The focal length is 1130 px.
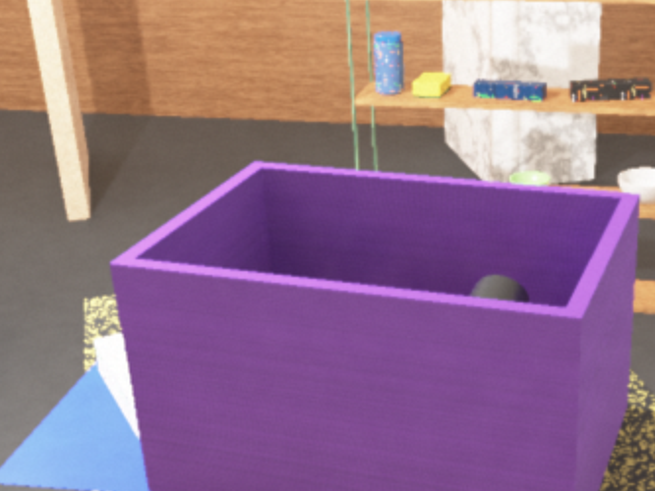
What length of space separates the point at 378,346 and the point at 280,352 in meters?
0.085

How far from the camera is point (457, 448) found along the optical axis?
33.77 inches

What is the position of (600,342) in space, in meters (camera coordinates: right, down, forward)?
(0.214, 0.076, 0.871)

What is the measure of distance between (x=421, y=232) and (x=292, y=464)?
0.273 meters

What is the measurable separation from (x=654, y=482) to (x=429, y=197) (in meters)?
0.332

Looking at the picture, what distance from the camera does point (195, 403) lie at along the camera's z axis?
0.943 metres

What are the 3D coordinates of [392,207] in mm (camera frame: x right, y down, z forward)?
(62, -37, 1082)

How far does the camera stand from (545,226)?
3.368 feet

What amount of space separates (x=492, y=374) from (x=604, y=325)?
0.120 metres

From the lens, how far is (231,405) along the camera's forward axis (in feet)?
3.049

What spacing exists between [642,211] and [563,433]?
209.1cm

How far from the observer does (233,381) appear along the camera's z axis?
0.919 metres

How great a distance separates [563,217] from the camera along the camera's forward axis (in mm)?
1016

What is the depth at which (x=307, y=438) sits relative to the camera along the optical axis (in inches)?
35.88

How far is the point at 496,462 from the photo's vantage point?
848 mm

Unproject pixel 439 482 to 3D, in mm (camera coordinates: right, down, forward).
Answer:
(88, 186, 876)

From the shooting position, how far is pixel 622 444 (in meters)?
1.015
